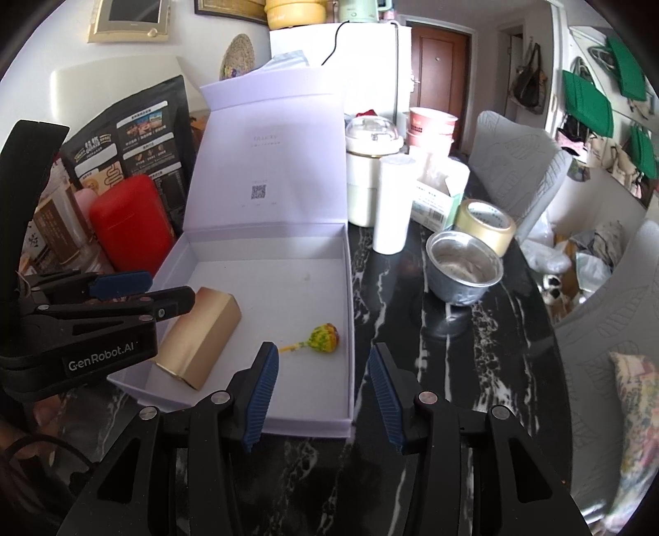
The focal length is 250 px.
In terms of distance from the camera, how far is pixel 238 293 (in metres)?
0.30

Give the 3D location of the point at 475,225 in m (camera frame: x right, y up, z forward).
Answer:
(0.224, 0.083, 0.322)

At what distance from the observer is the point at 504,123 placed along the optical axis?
48.0 centimetres

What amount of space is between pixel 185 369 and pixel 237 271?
0.16 metres

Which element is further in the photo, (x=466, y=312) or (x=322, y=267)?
(x=322, y=267)

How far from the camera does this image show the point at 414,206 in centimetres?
38.3

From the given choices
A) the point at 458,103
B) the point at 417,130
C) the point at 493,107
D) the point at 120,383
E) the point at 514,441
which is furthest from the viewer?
the point at 458,103

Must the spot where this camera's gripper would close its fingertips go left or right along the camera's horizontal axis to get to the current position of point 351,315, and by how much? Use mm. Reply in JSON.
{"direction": "right", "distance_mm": 22}

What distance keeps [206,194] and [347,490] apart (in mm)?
372

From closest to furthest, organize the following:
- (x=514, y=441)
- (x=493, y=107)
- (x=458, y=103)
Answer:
(x=514, y=441), (x=493, y=107), (x=458, y=103)

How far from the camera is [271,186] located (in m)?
0.30

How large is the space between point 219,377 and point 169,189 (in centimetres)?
27.8

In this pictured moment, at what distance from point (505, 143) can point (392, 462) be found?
74.5 centimetres

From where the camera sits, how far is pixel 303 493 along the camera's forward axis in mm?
150

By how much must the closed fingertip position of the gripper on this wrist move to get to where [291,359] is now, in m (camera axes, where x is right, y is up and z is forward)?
(-0.032, -0.039, 0.108)

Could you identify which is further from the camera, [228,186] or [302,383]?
[228,186]

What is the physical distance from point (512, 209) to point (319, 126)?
43.3 cm

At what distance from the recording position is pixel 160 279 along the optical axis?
258 mm

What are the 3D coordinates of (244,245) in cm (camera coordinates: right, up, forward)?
(-10.4, 4.8, 32.2)

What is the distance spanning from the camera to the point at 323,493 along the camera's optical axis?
150 mm

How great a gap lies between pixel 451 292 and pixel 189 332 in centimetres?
27.3

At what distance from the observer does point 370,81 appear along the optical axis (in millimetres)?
669

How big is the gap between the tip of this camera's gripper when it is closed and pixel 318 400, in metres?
0.10

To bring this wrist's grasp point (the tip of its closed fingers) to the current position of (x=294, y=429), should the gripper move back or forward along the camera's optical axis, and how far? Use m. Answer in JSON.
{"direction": "forward", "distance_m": 0.041}

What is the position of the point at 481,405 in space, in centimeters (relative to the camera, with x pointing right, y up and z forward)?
(15.2, -12.0, 18.9)

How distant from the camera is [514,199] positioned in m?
0.42
